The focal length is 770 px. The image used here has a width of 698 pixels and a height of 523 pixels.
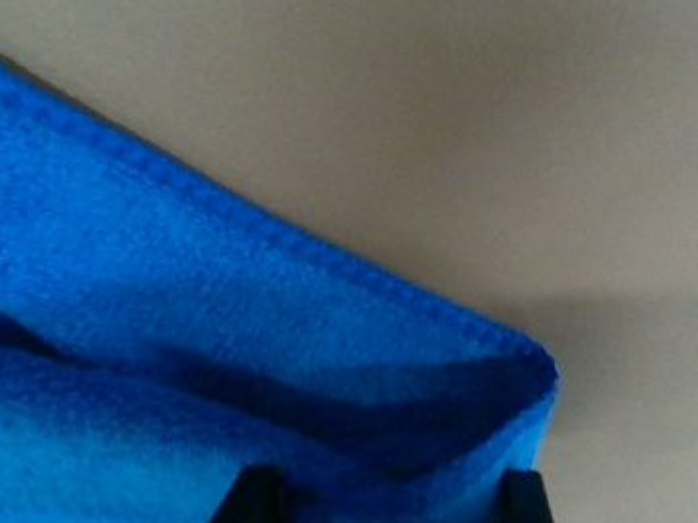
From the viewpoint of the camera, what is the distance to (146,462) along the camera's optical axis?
0.521ft

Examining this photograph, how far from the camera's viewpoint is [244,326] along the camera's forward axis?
0.156 metres

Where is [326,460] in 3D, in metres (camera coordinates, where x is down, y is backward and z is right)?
(0.039, -0.157, -0.004)

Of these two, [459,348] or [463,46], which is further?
[459,348]

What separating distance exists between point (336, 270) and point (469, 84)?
0.143 ft

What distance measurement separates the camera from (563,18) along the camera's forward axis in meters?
0.122

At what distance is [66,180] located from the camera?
0.136 meters

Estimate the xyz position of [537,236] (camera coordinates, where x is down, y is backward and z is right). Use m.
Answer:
(-0.005, -0.146, 0.036)

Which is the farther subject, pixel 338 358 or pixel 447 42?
pixel 338 358

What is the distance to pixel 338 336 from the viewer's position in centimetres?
15.7

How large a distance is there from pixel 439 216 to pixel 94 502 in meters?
0.093

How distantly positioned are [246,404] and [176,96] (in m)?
0.068

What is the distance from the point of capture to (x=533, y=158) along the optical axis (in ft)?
0.446

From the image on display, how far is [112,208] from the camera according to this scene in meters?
0.139

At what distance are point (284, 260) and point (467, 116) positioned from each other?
43 millimetres

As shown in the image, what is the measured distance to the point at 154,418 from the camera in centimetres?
15.6

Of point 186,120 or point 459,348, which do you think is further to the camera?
point 459,348

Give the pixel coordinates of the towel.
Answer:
[106, 350]
